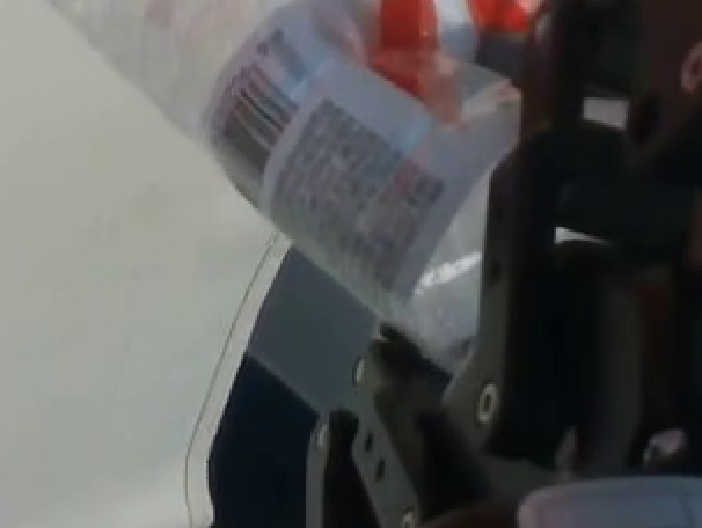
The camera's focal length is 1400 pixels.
Am I right that the spot at (x=249, y=304) is closer to the camera than the spot at (x=119, y=237), or not?
(A) No
(B) Yes
=> A
The spot at (x=251, y=255) to the spot at (x=119, y=237), how far?
(A) 3 centimeters
(B) 6 centimeters
(C) 11 centimeters
=> C
Distance from camera: which is greater, the spot at (x=1, y=181) or the spot at (x=33, y=413)?
(A) the spot at (x=33, y=413)
(B) the spot at (x=1, y=181)
=> A
How much distance separates the camera from the spot at (x=12, y=464)?
(A) 66 centimeters
(B) 32 centimeters
=> A
